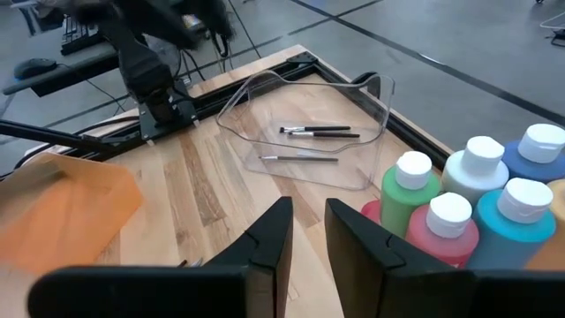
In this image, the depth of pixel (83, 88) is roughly 280.8 cm.
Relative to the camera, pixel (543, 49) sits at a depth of 202.7 cm.
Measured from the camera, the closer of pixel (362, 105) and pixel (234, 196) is pixel (234, 196).
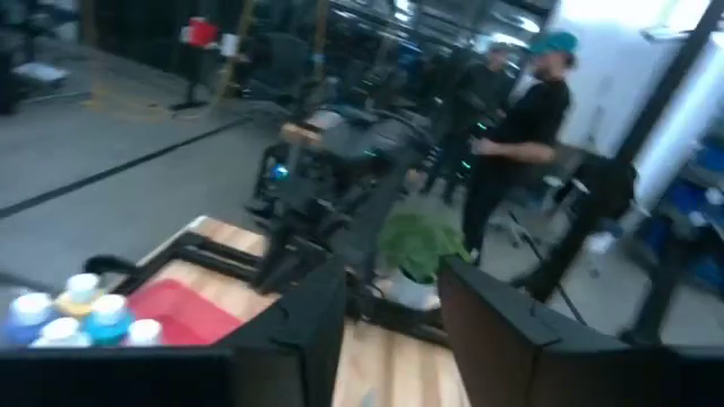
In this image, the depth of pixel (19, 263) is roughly 174.6 cm.
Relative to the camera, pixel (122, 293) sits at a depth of 62.2 cm.
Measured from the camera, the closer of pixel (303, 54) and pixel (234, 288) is pixel (234, 288).
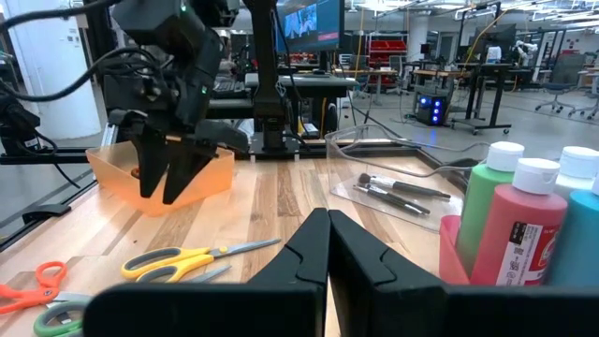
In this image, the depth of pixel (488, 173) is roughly 28.8 cm.
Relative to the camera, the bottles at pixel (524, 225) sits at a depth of 23.6 cm.
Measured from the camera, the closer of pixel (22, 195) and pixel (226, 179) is pixel (226, 179).
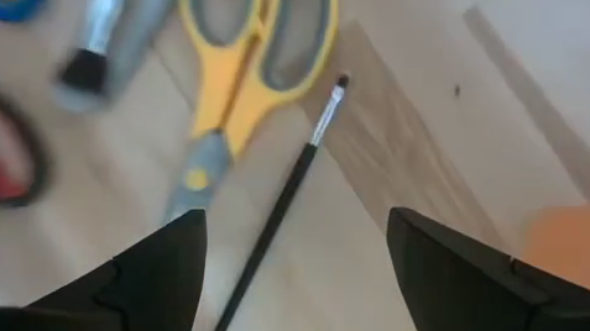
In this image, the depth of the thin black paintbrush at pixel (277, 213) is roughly 18.9 cm.
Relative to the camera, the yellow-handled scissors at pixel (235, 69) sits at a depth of 18.1 cm.
